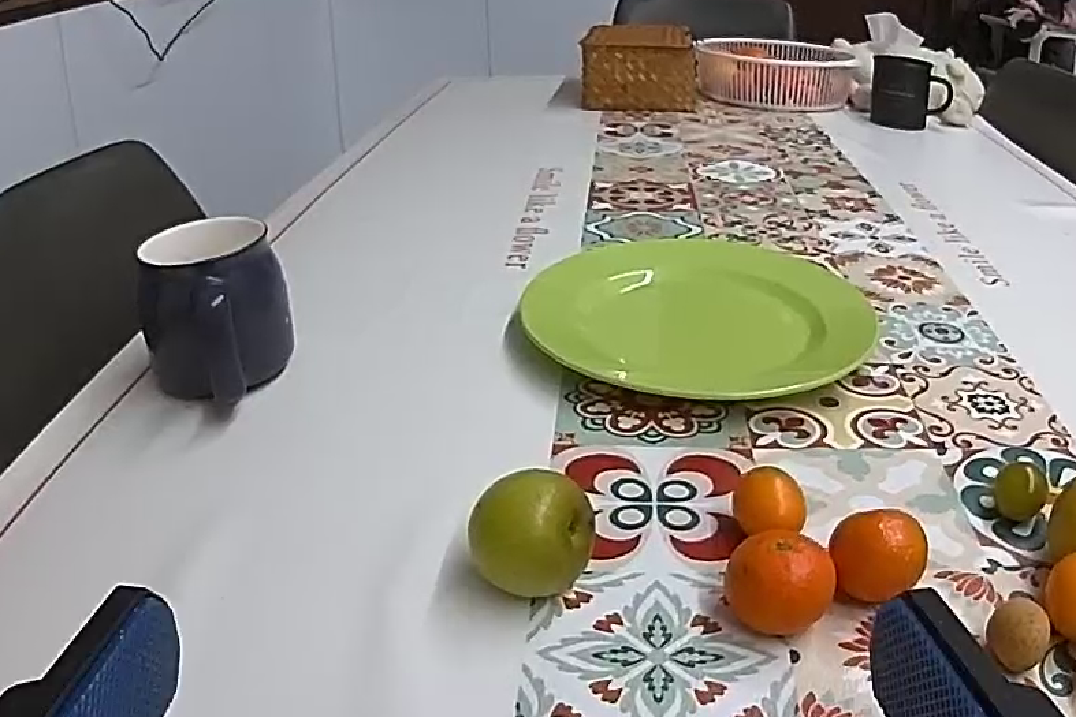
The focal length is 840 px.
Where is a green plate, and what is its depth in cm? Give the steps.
Location: (681, 318)
Endpoints: (520, 318), (875, 318)
Apparent span = 875 − 520 = 355 px
Actual span ≈ 22.0 cm
Depth = focal length × actual span ÷ apparent span = 840 × 22.0 ÷ 355 = 52.1 cm
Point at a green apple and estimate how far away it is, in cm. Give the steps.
Location: (529, 534)
Endpoints: (531, 469), (531, 597)
Apparent span = 597 − 469 = 128 px
Actual span ≈ 4.8 cm
Depth = focal length × actual span ÷ apparent span = 840 × 4.8 ÷ 128 = 31.5 cm
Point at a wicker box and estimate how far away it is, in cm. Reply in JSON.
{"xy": [628, 66], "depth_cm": 109.5}
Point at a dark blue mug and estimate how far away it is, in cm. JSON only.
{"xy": [209, 282], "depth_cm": 43.0}
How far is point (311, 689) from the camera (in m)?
0.282
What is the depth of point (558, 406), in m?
0.452
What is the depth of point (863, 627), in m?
0.296
